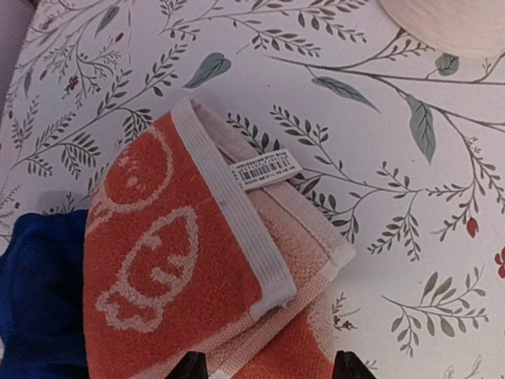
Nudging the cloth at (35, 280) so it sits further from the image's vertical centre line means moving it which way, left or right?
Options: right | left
left

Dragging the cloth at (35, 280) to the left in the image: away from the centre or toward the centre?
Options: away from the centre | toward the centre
away from the centre

